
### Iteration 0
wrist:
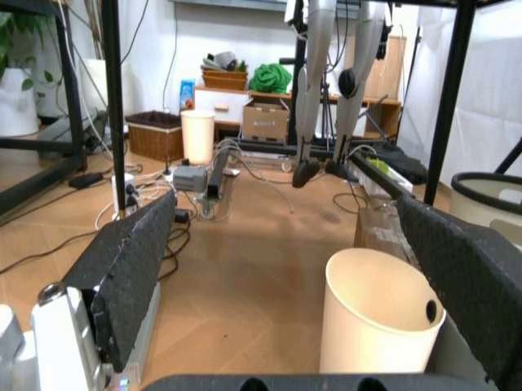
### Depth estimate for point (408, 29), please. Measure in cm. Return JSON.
{"estimate_cm": 215}


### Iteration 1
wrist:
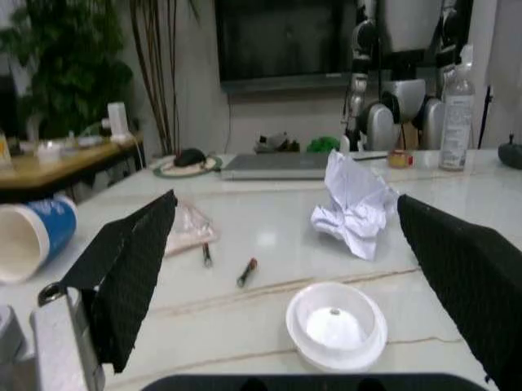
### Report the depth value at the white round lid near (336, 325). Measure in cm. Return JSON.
{"estimate_cm": 27}

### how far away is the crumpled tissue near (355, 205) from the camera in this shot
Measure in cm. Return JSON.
{"estimate_cm": 43}

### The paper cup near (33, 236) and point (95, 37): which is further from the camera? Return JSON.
{"estimate": "point (95, 37)"}

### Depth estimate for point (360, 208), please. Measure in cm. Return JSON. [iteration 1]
{"estimate_cm": 42}


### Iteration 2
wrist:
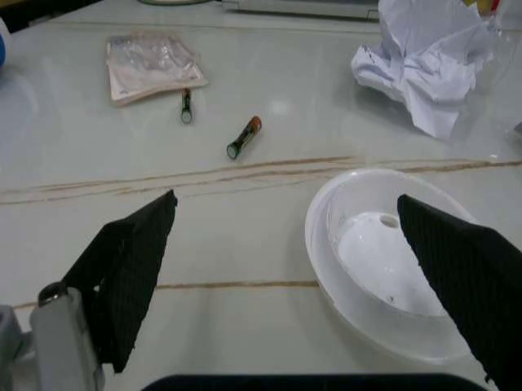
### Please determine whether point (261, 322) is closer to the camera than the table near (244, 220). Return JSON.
{"estimate": true}

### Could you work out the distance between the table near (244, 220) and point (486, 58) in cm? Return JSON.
{"estimate_cm": 28}


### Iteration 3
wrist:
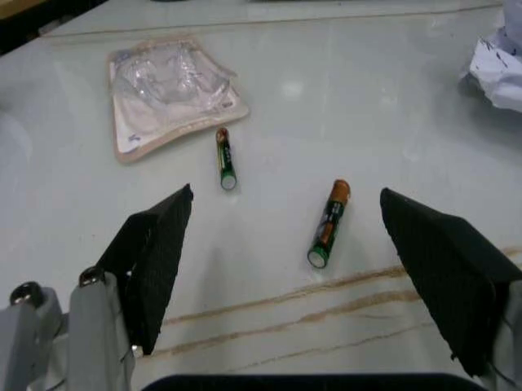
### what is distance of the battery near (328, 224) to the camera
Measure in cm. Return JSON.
{"estimate_cm": 13}

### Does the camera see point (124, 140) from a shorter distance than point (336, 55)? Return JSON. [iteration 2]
{"estimate": true}

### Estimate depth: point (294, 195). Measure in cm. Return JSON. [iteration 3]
{"estimate_cm": 15}

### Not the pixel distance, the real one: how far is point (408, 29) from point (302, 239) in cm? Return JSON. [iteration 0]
{"estimate_cm": 184}

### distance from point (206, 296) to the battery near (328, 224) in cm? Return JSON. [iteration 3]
{"estimate_cm": 6}

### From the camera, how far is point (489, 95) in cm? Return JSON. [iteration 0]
{"estimate_cm": 144}

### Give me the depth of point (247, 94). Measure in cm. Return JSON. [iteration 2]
{"estimate_cm": 28}

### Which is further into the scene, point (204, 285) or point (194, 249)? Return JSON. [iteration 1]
{"estimate": "point (194, 249)"}

